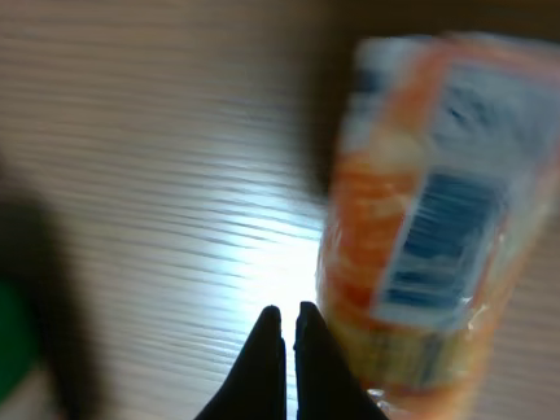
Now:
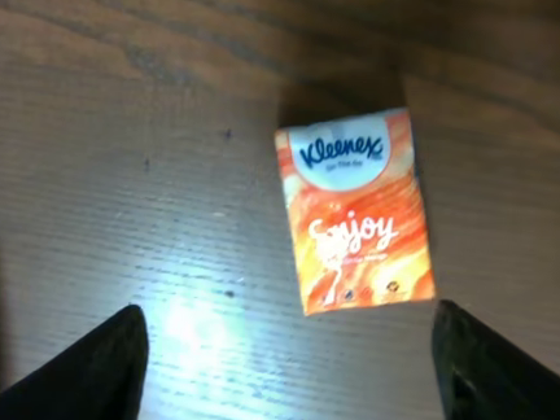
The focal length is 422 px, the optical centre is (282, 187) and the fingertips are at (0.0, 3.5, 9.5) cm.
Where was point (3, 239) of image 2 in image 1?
[78, 231]
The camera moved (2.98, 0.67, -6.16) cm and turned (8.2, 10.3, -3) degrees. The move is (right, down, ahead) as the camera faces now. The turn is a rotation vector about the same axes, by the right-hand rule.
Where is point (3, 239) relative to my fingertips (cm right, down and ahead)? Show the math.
Same point in image 1: (78, 231)
Lens distortion: small
Corrected for the turn = (78, 231) rotated by (-8.2, -10.3, 3) degrees = (-37, 288)
Parallax in y = 288 - 239 = 49 px
Pixels from centre = 288 - 187 = 101 px
Depth = (focal length * move down - pixels from centre * move ahead) / parallax = (422 * 0.67 - 101 * (-6.16)) / 49 = (282.74 - (-622.16)) / 49 = 904.9 / 49 = 18.5 cm
Right of the camera ≈ -12.4 cm
Down from the camera ≈ 2.3 cm
Offset = (right, down, depth) - fingertips = (-12.4, 2.3, 18.5) - (0.0, 3.5, 9.5) = (-12.4, -1.2, 9.0) cm
Is that point where the fingertips would close? no
